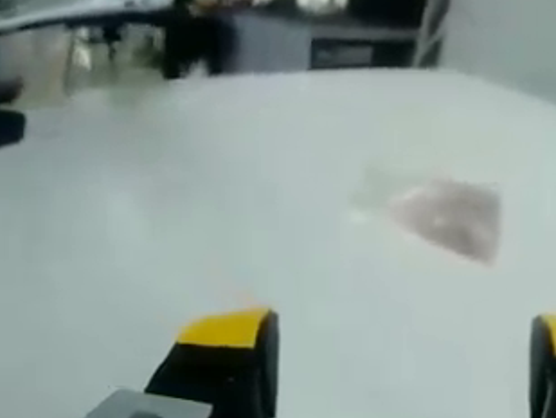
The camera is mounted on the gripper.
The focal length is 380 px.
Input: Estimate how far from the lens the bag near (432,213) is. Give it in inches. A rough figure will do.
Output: 11 in
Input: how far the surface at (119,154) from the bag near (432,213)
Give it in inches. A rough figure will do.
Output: 12 in
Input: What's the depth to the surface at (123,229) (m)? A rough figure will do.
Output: 0.26 m
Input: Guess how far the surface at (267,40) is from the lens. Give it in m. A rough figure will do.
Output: 2.23 m
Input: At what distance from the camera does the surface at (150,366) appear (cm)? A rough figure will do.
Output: 17 cm
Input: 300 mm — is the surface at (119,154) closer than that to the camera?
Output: No
